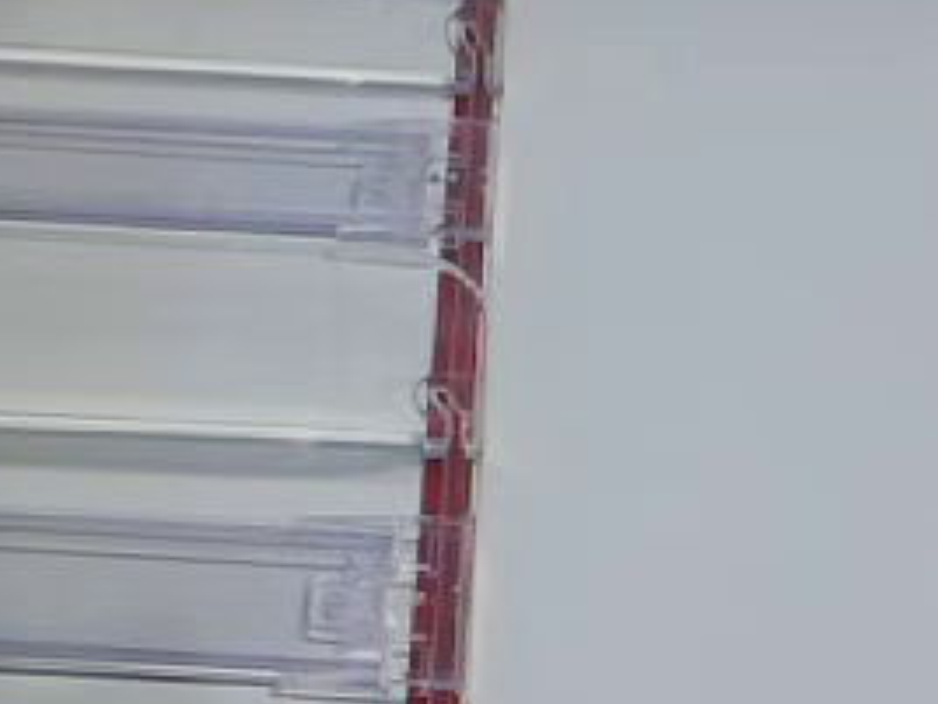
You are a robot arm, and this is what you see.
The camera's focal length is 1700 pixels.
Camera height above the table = 285 mm
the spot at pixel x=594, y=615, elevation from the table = 0 mm
